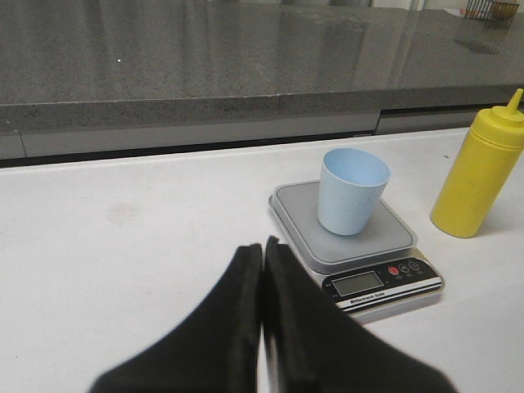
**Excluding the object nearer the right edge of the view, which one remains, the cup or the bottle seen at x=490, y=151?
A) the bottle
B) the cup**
B

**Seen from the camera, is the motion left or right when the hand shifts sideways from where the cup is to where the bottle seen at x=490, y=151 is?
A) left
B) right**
B

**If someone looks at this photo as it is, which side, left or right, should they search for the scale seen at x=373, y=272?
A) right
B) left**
A

